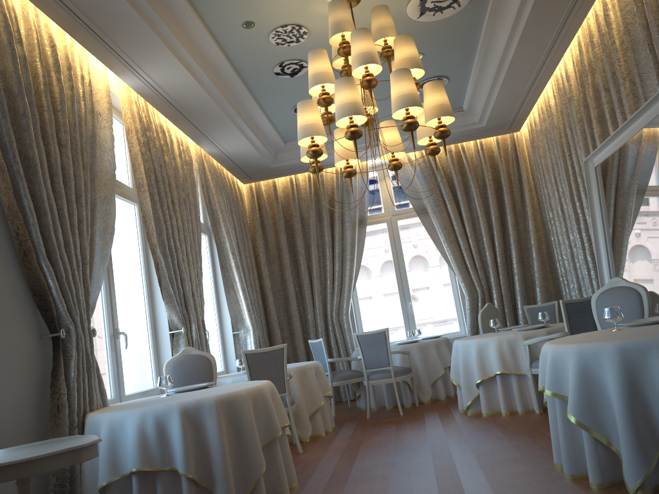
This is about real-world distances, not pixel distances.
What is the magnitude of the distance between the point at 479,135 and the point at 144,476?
7.77 metres

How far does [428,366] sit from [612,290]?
3.59 m

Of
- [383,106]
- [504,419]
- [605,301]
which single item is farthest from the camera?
[383,106]

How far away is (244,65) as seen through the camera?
6.59 m

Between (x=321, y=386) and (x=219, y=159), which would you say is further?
(x=219, y=159)

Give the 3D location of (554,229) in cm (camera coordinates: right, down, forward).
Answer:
(357, -27, 907)

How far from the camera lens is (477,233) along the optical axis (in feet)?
32.2

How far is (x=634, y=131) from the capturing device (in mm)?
5252

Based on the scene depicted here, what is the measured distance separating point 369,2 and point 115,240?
3.93m

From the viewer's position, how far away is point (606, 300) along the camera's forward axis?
193 inches

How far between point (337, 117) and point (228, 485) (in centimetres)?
283

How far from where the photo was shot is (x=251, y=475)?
3984 millimetres

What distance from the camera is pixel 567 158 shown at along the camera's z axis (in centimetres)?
782

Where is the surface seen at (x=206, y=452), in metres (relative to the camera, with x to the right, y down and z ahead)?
(-0.84, 1.41, 3.90)

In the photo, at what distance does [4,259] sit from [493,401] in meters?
4.96

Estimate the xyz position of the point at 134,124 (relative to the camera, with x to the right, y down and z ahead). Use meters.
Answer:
(-2.21, -1.39, 6.46)

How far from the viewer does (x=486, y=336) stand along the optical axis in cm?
646

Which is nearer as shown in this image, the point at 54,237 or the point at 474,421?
the point at 54,237

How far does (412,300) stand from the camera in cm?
1650

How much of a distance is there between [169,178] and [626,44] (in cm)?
523

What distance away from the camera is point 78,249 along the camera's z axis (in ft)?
15.1

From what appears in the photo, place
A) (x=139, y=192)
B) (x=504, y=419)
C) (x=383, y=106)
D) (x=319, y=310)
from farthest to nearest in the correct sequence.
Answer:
(x=319, y=310), (x=383, y=106), (x=139, y=192), (x=504, y=419)

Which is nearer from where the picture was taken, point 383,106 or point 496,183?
point 383,106
